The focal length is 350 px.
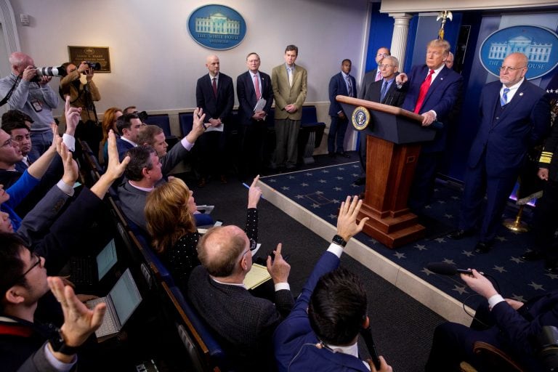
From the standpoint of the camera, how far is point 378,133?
3002 millimetres

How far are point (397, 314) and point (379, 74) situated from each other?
3318mm

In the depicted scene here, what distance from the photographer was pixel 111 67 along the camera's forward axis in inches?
183

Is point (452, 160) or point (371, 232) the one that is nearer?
point (371, 232)

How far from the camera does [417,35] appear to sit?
495 centimetres

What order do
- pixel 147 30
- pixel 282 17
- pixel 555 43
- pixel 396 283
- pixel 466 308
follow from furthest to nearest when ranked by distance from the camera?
pixel 282 17 → pixel 147 30 → pixel 555 43 → pixel 396 283 → pixel 466 308

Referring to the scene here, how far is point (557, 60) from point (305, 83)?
3105 mm

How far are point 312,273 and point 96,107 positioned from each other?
4.29m

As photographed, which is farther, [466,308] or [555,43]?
[555,43]

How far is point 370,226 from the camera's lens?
3.31m

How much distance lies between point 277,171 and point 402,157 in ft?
8.70

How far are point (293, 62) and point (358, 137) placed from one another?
2.16 meters

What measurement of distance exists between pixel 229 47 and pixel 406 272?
13.6 feet

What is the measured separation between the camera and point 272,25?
222 inches

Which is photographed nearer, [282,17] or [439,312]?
[439,312]

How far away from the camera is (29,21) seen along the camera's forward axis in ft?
13.3

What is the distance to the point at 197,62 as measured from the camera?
17.1 feet

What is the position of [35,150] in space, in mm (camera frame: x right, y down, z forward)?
(-2482, -367, 3604)

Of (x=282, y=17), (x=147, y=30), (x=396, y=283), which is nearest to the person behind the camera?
(x=396, y=283)

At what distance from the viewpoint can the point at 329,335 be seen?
1077mm

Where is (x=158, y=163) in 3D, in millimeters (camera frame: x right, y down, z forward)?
(-775, -147, 2260)

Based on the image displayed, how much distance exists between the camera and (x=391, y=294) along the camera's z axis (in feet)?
9.21

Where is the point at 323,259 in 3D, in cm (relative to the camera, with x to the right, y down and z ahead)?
(20, 33, 158)
